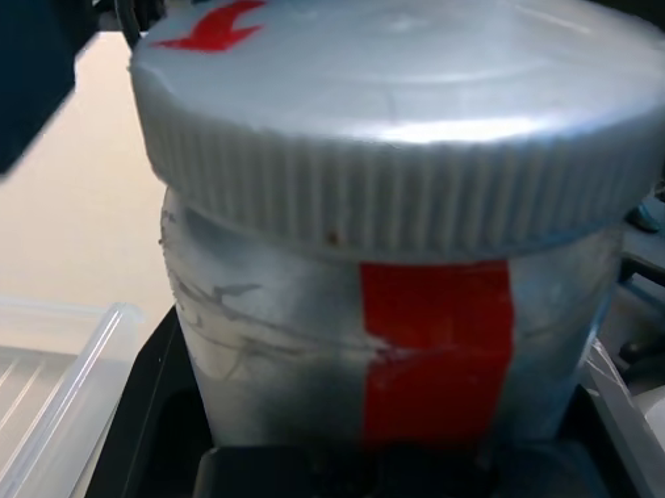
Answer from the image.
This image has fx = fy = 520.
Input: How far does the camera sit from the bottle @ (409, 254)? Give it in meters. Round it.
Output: About 0.05 meters
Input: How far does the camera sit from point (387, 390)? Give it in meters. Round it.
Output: About 0.06 meters
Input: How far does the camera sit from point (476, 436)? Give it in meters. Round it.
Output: About 0.07 meters
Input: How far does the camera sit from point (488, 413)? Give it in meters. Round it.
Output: About 0.07 meters
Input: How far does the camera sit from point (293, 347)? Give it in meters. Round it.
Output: About 0.06 meters
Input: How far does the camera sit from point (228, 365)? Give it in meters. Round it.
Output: About 0.07 meters
